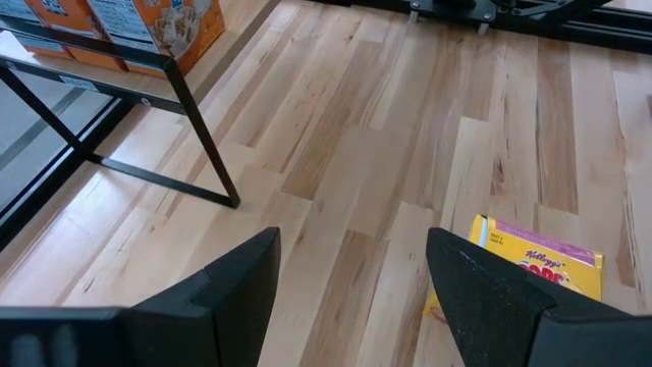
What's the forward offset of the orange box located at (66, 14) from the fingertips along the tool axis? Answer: Roughly 5.4 inches ahead of the tips.
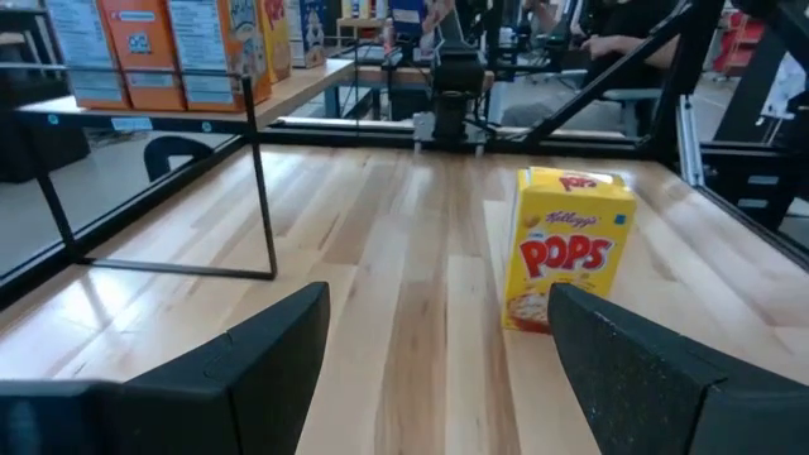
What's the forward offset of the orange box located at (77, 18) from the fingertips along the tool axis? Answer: Roughly 9.2 inches ahead of the tips.
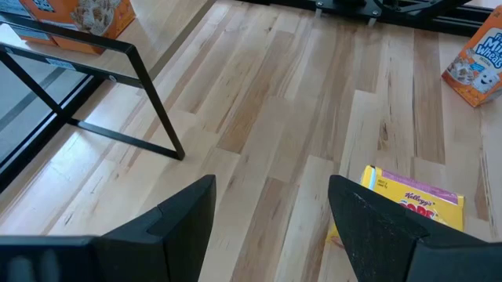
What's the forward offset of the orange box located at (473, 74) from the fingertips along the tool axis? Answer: Roughly 11.5 inches ahead of the tips.
